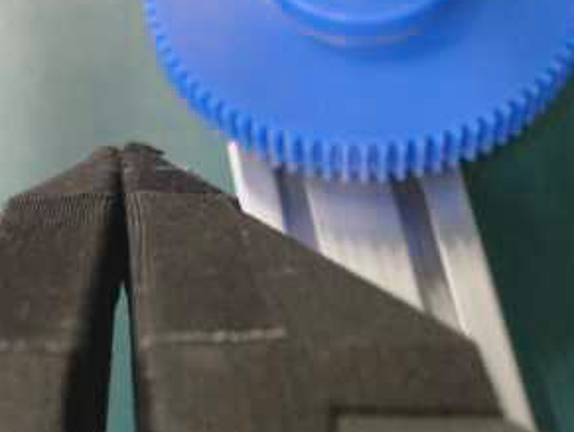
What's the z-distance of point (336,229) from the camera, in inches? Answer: 13.7 inches.
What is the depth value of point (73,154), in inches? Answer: 15.0 inches.
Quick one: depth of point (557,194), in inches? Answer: 14.4 inches.
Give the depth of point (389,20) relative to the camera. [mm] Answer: 321 millimetres.
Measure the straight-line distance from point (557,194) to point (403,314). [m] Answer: 0.273 metres.
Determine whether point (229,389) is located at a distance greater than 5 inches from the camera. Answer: No.
